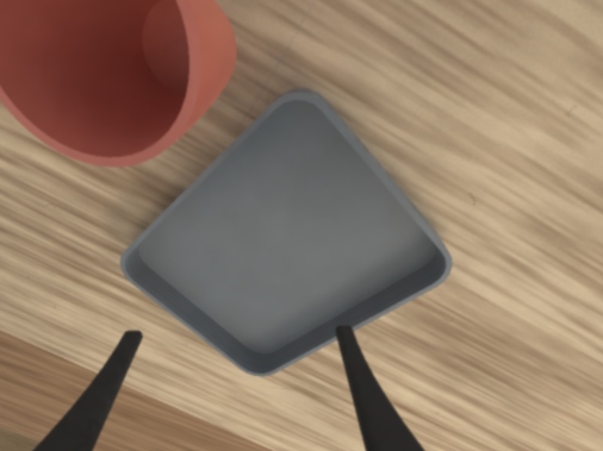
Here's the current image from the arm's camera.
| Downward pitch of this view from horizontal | 61 degrees |
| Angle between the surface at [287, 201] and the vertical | 90 degrees |
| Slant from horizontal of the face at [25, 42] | 84 degrees |
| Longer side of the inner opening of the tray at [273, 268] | 13 cm |
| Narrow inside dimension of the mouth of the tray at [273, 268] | 11 cm |
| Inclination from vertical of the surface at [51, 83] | 6 degrees |
